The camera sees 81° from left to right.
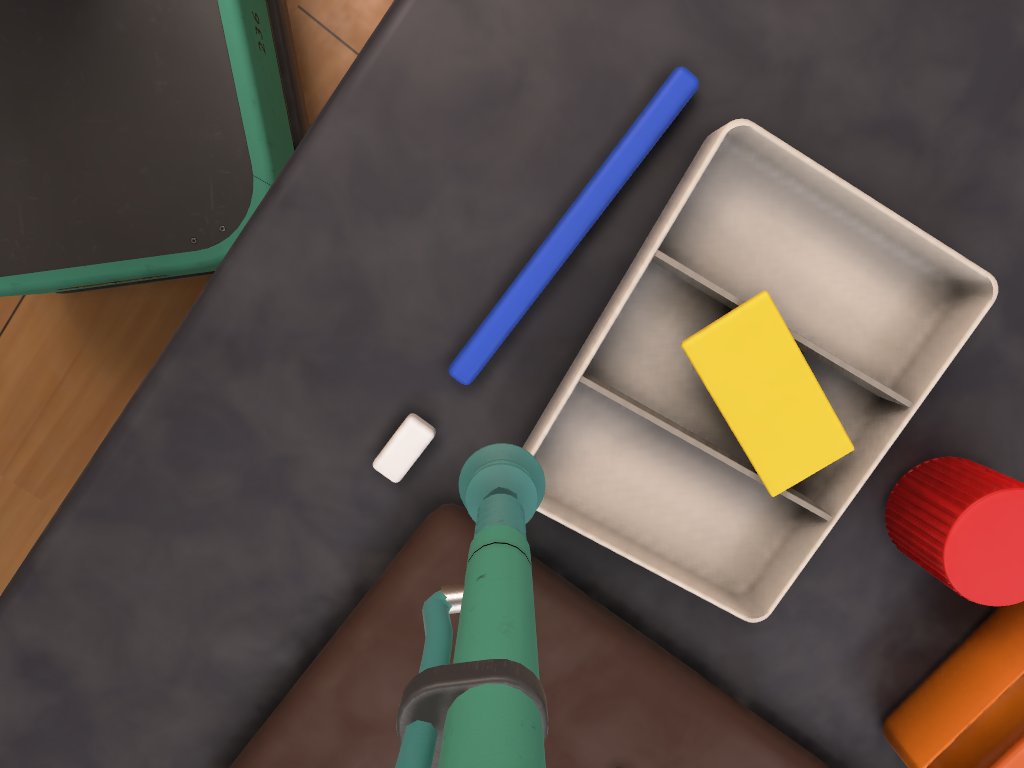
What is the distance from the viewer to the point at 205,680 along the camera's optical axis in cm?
34.1

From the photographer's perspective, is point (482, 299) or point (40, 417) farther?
point (40, 417)

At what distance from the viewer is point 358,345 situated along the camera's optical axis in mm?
303

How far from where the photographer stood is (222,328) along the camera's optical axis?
0.301 metres

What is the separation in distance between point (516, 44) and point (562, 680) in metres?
0.312

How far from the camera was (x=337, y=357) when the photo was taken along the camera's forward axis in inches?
11.99

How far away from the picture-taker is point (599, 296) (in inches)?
11.80

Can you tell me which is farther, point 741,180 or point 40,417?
point 40,417

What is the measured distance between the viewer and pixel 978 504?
0.905 ft

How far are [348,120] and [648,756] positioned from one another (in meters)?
0.358

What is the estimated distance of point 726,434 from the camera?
1.023 ft

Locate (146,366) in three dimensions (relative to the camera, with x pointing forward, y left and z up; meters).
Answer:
(1.030, 0.626, 0.030)

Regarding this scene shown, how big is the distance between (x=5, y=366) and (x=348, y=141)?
1.087 metres

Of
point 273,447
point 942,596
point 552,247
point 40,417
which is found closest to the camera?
point 552,247

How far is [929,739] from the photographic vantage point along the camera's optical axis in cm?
32.1

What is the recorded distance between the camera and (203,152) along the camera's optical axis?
716mm

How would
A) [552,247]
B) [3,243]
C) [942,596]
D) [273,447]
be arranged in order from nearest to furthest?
1. [552,247]
2. [273,447]
3. [942,596]
4. [3,243]

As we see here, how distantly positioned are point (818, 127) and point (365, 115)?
0.702 ft

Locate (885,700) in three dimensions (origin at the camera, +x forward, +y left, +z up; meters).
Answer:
(0.348, -0.216, -0.183)

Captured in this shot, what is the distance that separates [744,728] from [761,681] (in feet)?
0.106

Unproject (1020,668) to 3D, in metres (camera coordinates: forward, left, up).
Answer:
(0.306, -0.259, -0.145)

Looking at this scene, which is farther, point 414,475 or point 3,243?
point 3,243

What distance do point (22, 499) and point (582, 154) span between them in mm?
1245
